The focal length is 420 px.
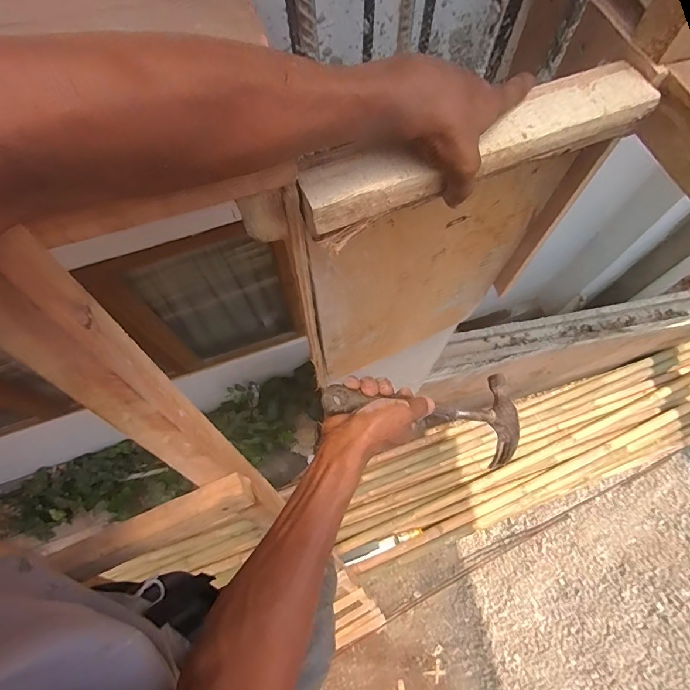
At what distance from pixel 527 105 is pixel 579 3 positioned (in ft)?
0.286

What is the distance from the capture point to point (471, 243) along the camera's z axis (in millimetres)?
533

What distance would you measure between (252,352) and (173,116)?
9.019 ft

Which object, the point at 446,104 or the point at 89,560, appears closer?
the point at 446,104

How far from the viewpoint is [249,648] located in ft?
1.016

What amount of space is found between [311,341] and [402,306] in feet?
0.483

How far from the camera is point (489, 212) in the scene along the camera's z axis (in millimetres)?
483

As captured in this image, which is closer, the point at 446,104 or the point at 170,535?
the point at 446,104

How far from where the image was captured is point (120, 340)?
0.335 meters

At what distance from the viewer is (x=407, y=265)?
1.700 feet

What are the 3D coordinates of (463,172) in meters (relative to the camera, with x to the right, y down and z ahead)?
(0.084, -0.123, 0.296)

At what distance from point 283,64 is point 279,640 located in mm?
382

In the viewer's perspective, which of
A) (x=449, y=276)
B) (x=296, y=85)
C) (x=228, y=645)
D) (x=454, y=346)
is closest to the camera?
(x=296, y=85)

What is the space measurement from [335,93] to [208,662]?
392 millimetres

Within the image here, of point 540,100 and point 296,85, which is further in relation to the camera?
point 540,100

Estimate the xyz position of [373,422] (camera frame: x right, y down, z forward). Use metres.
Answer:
(0.027, 0.073, 0.392)

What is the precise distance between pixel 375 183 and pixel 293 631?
0.348 metres

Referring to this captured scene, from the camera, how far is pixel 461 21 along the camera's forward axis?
0.442m

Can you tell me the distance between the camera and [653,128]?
1.175 feet

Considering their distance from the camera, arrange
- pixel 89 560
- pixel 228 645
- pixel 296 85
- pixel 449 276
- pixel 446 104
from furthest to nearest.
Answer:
pixel 449 276 → pixel 89 560 → pixel 228 645 → pixel 446 104 → pixel 296 85

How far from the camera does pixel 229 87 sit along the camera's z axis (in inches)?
7.46

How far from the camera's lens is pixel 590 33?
15.33 inches

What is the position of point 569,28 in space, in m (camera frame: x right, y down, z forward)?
(0.188, -0.265, 0.347)
